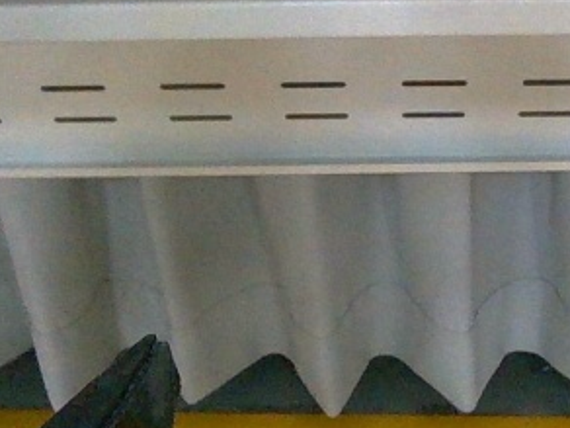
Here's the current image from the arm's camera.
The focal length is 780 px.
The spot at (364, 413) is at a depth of 821 mm.
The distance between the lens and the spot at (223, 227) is 742 mm.
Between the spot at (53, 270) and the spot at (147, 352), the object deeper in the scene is the spot at (53, 270).
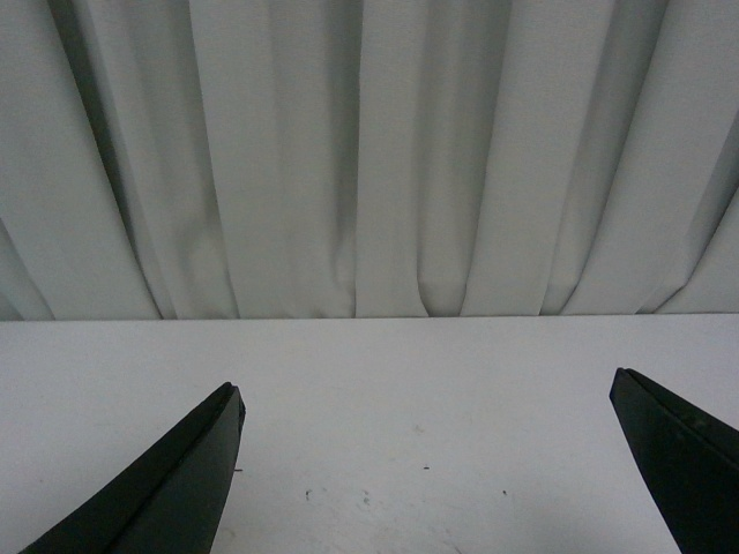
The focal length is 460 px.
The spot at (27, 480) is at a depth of 382 mm.
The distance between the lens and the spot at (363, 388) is 469 mm.
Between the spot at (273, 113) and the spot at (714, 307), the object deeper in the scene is the spot at (714, 307).
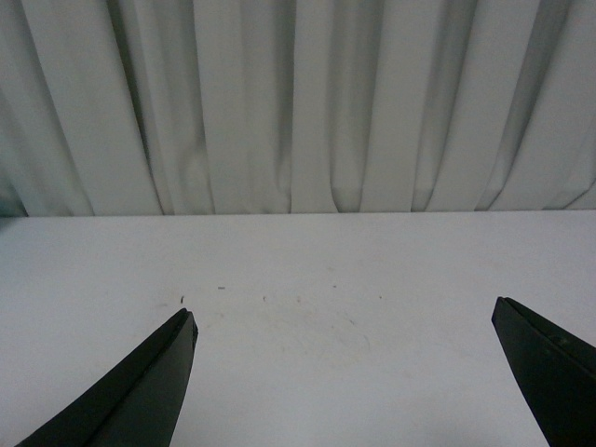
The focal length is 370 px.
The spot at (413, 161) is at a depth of 567 mm.
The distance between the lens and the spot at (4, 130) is 549 mm.
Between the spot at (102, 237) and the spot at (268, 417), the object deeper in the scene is the spot at (102, 237).
